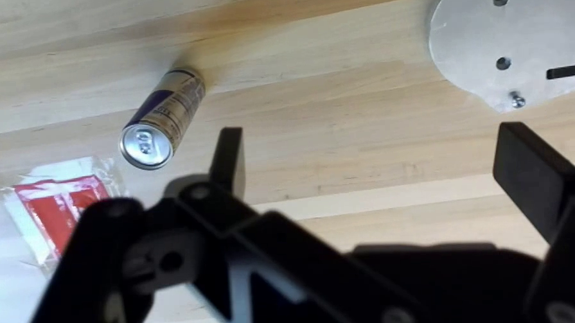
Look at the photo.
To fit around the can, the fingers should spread 51 mm.
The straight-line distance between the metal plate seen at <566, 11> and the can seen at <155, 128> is 413 mm.
